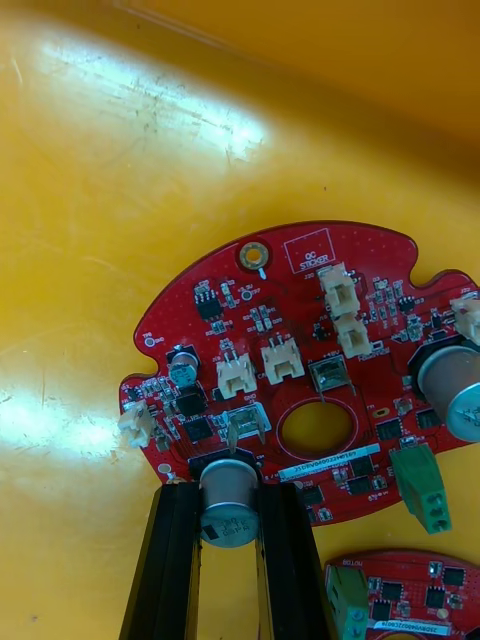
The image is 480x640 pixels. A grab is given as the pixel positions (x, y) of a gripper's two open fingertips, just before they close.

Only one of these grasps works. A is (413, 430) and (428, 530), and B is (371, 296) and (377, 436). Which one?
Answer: A

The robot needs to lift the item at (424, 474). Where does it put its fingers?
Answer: [[358, 494], [475, 469]]

